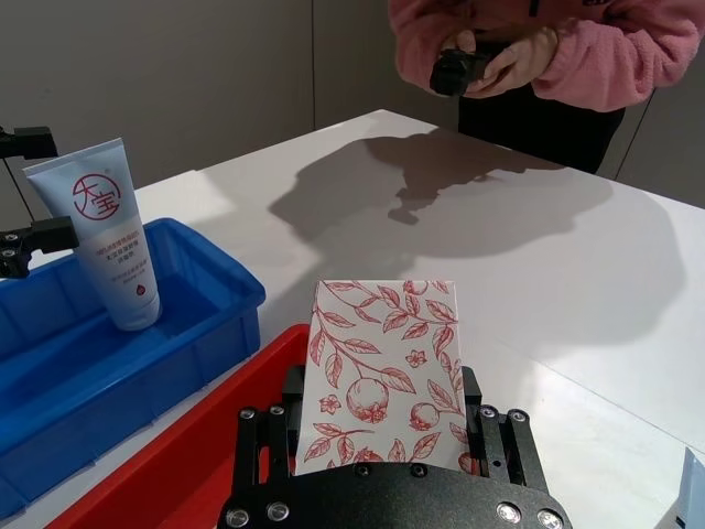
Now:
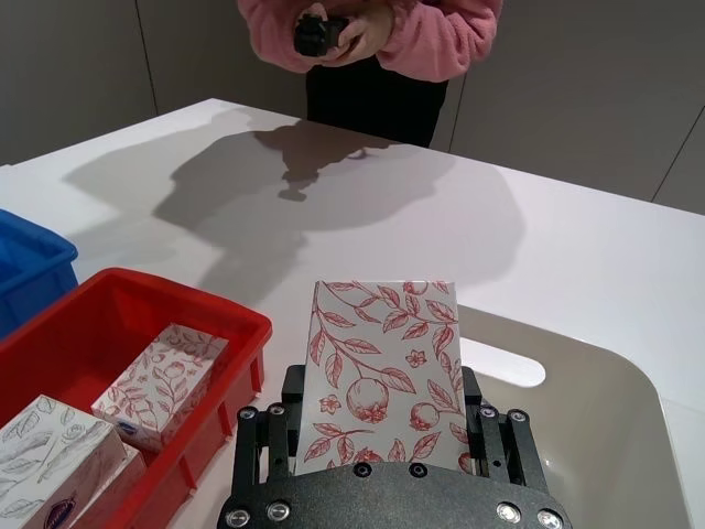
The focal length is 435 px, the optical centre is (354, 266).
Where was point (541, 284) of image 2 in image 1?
out of view
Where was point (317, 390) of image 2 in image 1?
moved
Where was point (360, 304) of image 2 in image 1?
moved
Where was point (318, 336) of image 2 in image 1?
moved
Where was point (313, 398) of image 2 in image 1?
moved
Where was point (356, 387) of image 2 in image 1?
moved
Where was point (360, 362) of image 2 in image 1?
moved
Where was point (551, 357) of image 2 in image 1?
out of view
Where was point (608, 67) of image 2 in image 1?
out of view
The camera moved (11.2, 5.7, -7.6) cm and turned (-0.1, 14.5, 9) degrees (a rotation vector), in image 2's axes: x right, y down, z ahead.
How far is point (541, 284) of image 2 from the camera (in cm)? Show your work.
Same point in image 1: out of view, so can't triangulate
Estimated depth ≈ 55.8 cm
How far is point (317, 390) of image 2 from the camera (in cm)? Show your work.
Same point in image 1: it moved, so can't triangulate
Estimated depth ≈ 14.6 cm
